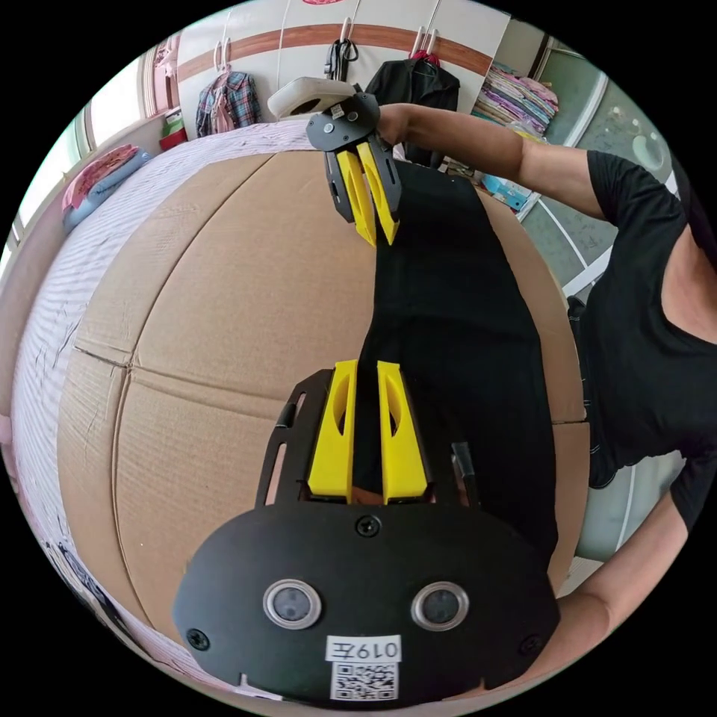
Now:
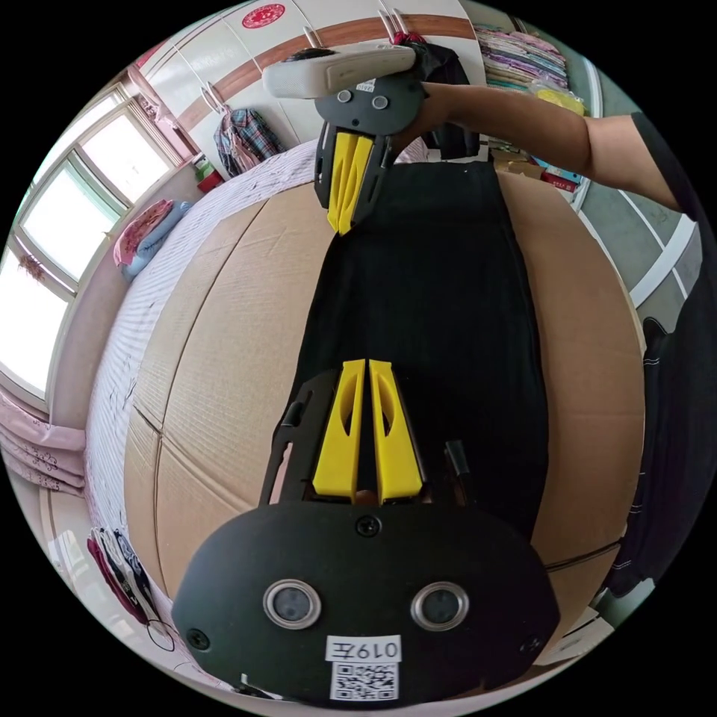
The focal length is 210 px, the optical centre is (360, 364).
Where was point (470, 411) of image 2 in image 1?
[499, 310]
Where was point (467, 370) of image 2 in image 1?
[491, 289]
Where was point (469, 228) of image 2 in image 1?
[471, 214]
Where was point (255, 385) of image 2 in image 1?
[311, 283]
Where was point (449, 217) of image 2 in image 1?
[457, 204]
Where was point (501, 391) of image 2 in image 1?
[511, 303]
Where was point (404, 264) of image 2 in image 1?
[437, 222]
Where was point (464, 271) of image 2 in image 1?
[474, 237]
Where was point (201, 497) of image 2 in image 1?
[210, 440]
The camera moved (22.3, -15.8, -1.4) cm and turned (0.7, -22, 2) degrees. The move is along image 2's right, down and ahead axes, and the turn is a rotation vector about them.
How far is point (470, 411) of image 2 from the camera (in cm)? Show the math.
In image 1: (499, 310)
Lens distortion: too large to triangulate
Estimated depth ~ 22.1 cm
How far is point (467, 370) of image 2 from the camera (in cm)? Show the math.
In image 1: (491, 289)
Lens distortion: too large to triangulate
Estimated depth ~ 24.1 cm
